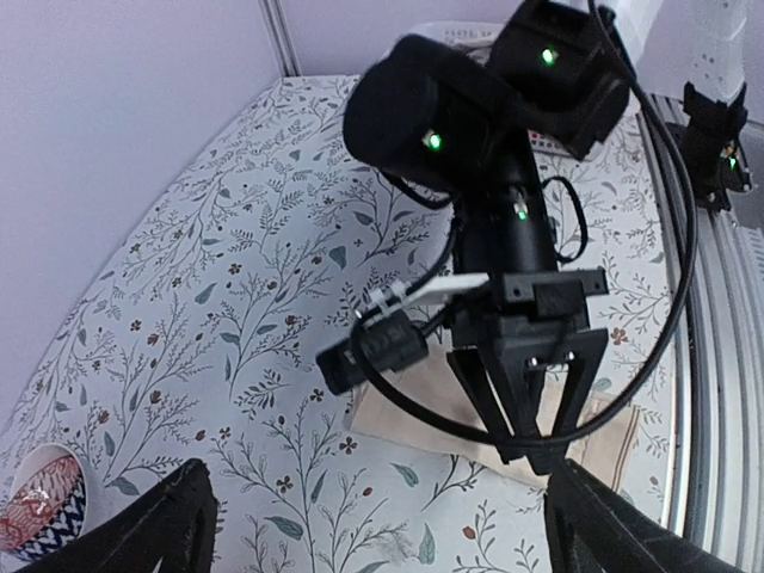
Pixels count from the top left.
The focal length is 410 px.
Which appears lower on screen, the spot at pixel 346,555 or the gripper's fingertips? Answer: The spot at pixel 346,555.
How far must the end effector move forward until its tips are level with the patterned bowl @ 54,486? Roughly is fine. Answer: Around 4 inches.
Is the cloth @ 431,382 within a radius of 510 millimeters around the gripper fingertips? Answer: Yes.
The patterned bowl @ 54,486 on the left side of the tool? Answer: Yes.
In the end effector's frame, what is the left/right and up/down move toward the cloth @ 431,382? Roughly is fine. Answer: Right by 2 inches / down by 5 inches.
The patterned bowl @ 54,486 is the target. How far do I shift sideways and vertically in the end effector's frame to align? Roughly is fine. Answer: Left by 12 inches / down by 8 inches.
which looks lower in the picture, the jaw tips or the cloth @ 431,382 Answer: The jaw tips.
